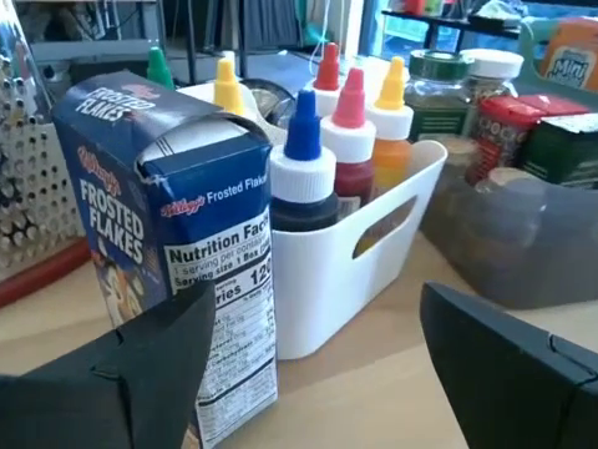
Carrying the blue-capped bottle @ <304, 207> to the blue cereal box @ <166, 157> means a horizontal move to the left in the frame.
In the photo, the small yellow-tipped bottle @ <227, 85> appears, relative to the yellow bottle @ <390, 114>, more to the left.
the depth move for the small yellow-tipped bottle @ <227, 85> to reach the blue cereal box @ <166, 157>, relative to the camera, is closer
the depth move for the blue cereal box @ <166, 157> to reach the yellow bottle @ <390, 114>, relative to the camera, is farther
The way the small yellow-tipped bottle @ <227, 85> must go, vertically in the frame, to land at the blue-capped bottle @ <304, 207> is down.
